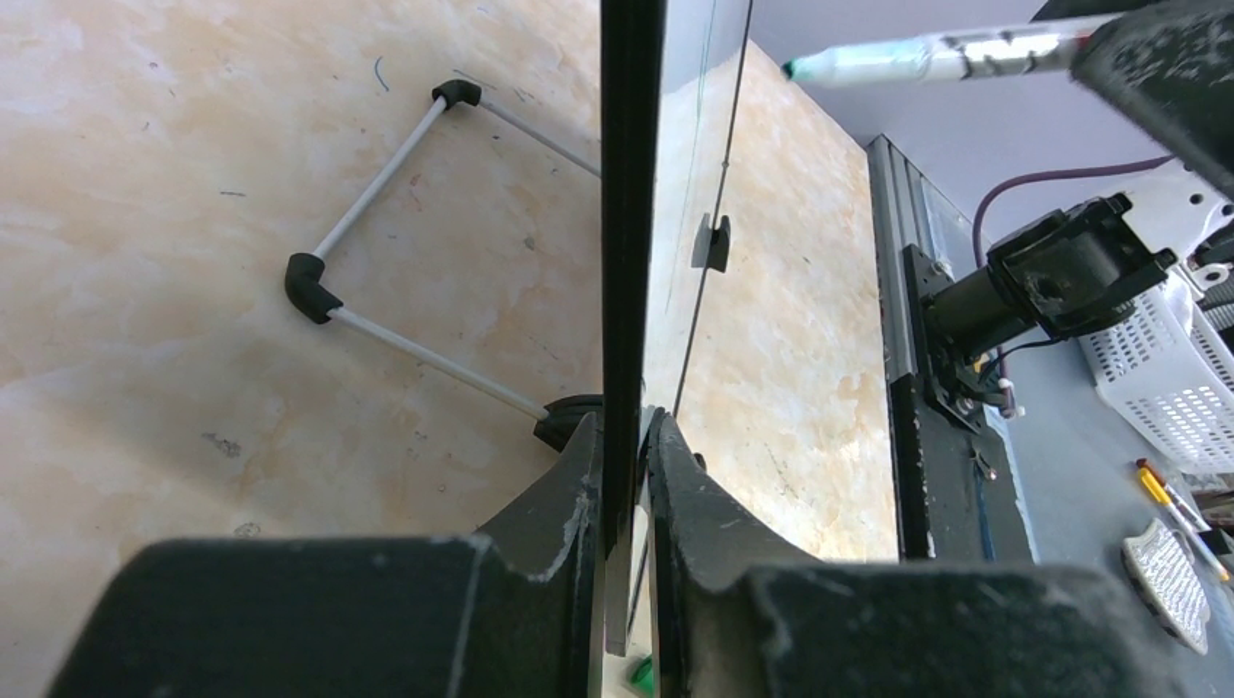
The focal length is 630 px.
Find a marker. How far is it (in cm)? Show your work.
Pixel: (1000, 51)
Edges: (787, 75), (1083, 42)
Apparent size = √((1083 − 787)² + (75 − 42)²) = 298 px
Real size ≈ 6.4 cm
Depth = focal length × real size / apparent size = 630 × 6.4 / 298 = 13.5 cm
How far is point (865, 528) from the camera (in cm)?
34.5
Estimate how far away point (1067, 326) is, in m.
0.445
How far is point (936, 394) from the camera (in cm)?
45.2
